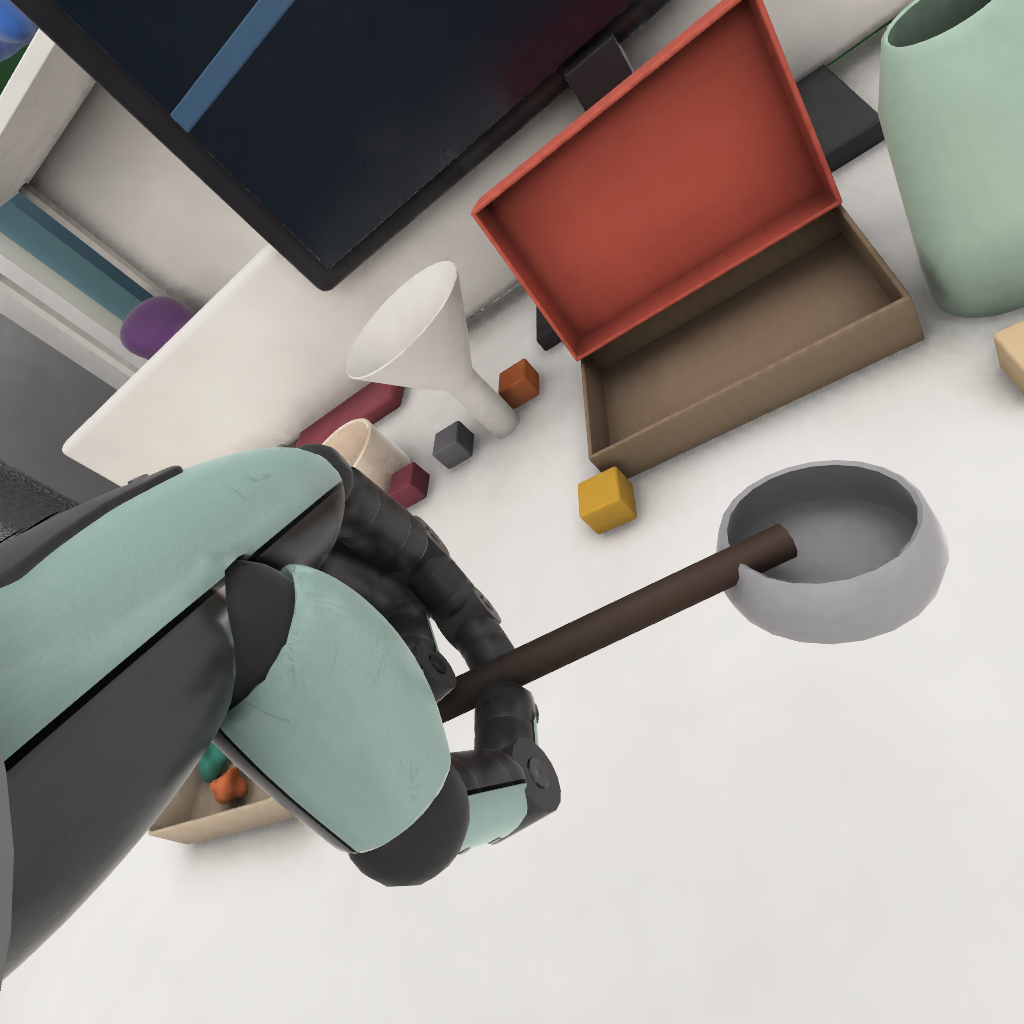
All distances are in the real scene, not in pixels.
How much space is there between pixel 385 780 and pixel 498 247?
14.67 inches

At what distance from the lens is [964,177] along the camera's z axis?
249 mm

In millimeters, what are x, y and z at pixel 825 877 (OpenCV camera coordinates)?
(110, 128, 218)

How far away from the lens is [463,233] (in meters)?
0.59

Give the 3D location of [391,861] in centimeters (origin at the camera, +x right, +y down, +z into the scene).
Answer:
(-1.6, 4.8, 8.5)

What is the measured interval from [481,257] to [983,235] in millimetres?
436

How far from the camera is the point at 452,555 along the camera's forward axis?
18.33 inches

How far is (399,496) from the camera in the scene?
535 mm

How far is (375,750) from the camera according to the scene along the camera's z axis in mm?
78

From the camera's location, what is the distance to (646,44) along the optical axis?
480 millimetres

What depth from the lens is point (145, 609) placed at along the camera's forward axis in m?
0.06

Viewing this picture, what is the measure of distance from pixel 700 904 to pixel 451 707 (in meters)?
0.17

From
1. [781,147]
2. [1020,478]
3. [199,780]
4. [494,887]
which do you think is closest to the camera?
[1020,478]

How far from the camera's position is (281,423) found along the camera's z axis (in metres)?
0.78

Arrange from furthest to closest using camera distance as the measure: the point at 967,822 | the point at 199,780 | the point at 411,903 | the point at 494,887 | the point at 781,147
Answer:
the point at 199,780 > the point at 781,147 > the point at 411,903 > the point at 494,887 > the point at 967,822

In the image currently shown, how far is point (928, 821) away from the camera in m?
0.21

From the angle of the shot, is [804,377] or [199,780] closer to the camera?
[804,377]

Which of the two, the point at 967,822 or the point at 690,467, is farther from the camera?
the point at 690,467

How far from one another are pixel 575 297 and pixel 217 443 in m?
0.57

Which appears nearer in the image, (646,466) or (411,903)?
(411,903)

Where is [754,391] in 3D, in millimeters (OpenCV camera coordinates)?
(131, -65, 337)

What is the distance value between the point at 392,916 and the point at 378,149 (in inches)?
20.69

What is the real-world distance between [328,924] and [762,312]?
443mm
